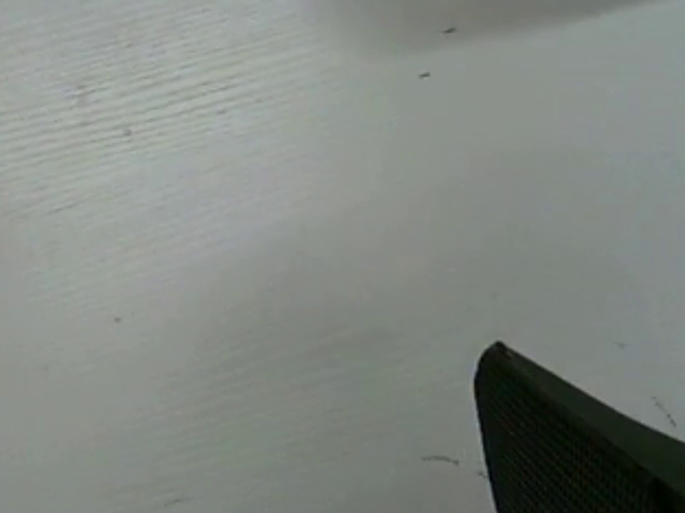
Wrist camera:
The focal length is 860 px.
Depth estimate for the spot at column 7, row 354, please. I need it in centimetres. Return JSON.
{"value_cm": 35.3}
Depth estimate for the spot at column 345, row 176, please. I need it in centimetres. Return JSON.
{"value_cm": 36.4}
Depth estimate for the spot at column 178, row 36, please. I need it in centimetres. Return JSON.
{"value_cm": 36.1}
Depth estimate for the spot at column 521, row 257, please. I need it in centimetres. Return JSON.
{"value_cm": 36.8}
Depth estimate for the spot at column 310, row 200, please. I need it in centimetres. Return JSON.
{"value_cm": 36.3}
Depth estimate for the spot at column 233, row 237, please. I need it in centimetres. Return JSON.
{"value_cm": 36.0}
